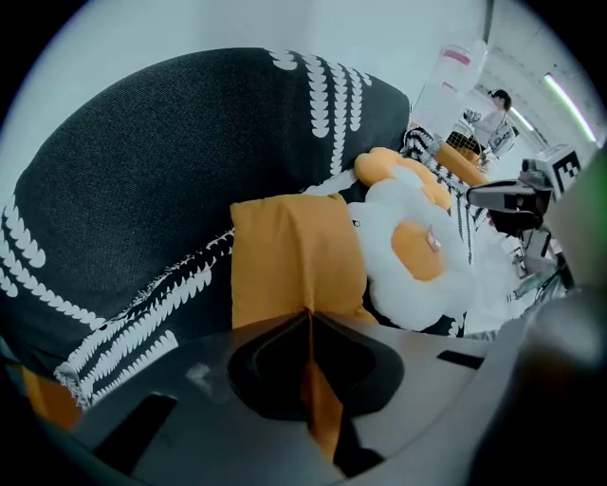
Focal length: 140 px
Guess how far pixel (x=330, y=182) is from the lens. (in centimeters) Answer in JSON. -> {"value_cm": 35.8}
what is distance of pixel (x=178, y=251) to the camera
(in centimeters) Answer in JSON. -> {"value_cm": 19.3}
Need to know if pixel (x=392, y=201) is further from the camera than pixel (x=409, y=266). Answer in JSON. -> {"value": true}
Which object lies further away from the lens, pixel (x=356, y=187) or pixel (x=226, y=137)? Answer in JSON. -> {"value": "pixel (x=356, y=187)"}
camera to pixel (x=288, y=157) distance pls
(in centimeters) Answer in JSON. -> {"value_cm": 23.8}
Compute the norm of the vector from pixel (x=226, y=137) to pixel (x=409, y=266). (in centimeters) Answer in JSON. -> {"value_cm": 34.1}
